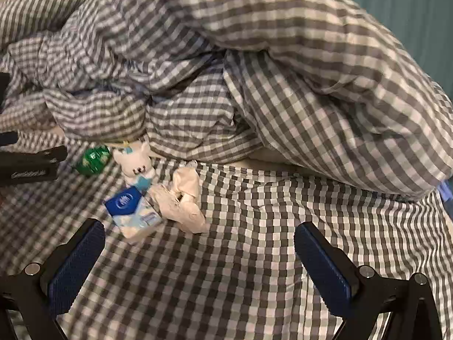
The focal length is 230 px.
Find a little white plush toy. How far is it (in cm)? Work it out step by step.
Pixel: (138, 169)
Edges: (122, 173), (152, 165)
Apparent size = √((152 − 122)² + (173 − 165)²) = 31 px
Physical size ≈ 4.4 cm
Distance = focal length × physical size / apparent size = 230 × 4.4 / 31 = 32.6 cm
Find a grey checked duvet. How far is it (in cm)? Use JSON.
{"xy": [214, 56], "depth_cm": 34.3}
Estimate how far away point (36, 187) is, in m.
0.319
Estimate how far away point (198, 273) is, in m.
0.234
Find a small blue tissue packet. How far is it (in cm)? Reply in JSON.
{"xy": [133, 214], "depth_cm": 27.4}
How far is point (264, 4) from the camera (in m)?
0.179
